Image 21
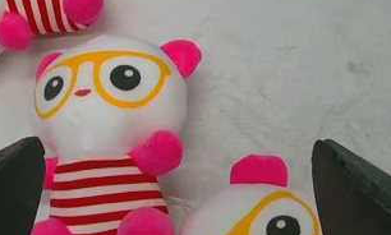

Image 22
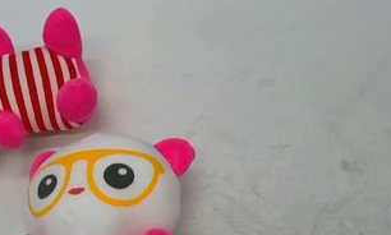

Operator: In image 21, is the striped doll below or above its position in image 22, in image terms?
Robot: above
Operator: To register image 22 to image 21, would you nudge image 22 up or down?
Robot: up
